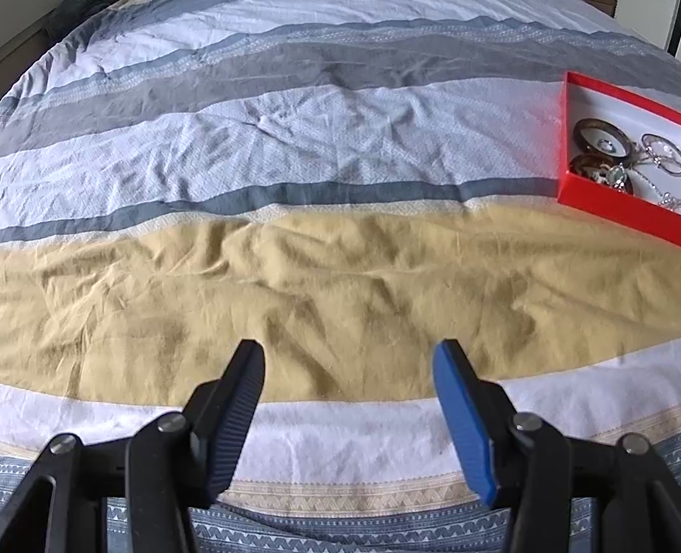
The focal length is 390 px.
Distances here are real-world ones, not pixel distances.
(1) How far is the point at 29,112 located from the point at 386,25? Round it.
Solution: They're about 29 inches apart.
(2) Find the distance between the point at 48,46 and the point at 587,163. Round it.
Solution: Somewhere around 85 inches.
(3) How far from the camera would you say the point at 147,83 is? Round it.
Solution: About 21 inches from the camera.
(4) Camera distance of the point at 422,276? Round it.
Solution: I'd estimate 11 inches.
(5) Which of these two is further from the camera: the point at 29,112, the point at 599,230?
Solution: The point at 29,112, I'd say.
(6) The point at 386,25 further away than the point at 48,46?
Solution: Nope.
